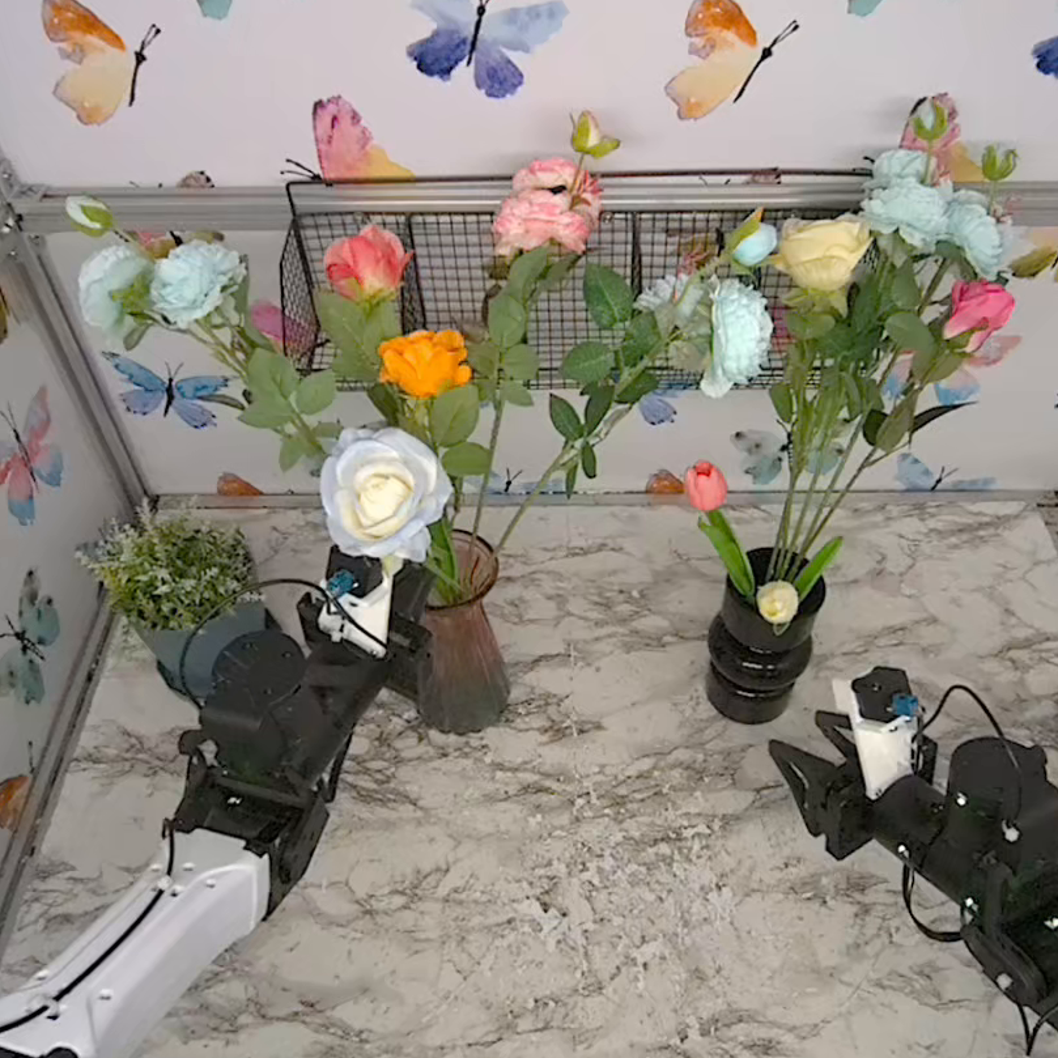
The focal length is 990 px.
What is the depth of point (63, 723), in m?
1.088
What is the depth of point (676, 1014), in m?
0.848
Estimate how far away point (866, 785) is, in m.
0.709
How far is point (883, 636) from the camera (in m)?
1.100
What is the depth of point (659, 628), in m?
1.112
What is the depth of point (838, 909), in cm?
90.4
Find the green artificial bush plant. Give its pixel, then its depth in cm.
(170, 573), 93.4 cm
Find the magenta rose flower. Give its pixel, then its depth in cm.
(980, 307), 78.2 cm
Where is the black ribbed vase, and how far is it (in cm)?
(764, 624), 78.8 cm
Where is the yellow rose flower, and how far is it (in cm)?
(819, 254), 78.5 cm
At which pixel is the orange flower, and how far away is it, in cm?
(425, 362), 81.4 cm
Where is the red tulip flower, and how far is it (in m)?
(708, 487), 0.823 m
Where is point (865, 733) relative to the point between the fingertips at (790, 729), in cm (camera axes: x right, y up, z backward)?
2.8, 1.2, 10.9
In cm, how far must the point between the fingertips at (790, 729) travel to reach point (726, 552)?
17.7
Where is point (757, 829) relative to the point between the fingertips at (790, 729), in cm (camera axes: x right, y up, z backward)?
0.3, -11.8, -14.7
